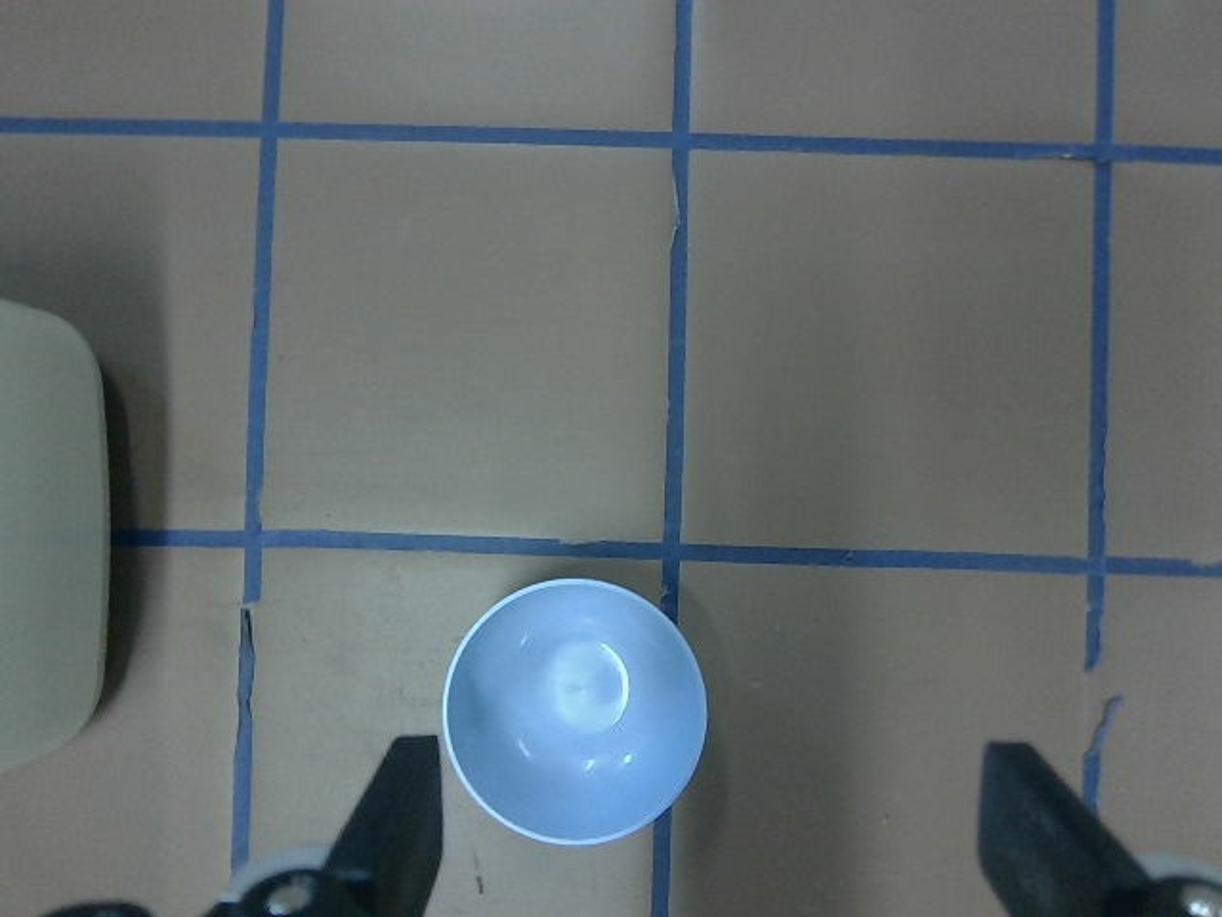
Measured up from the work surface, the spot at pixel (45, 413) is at 0.069 metres.
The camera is 0.510 metres above the work surface.
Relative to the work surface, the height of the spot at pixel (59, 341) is 0.049 metres.
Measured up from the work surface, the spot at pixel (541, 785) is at 0.015 metres.
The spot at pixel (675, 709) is 0.017 metres above the work surface.
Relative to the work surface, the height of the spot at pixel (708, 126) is 0.000 metres.
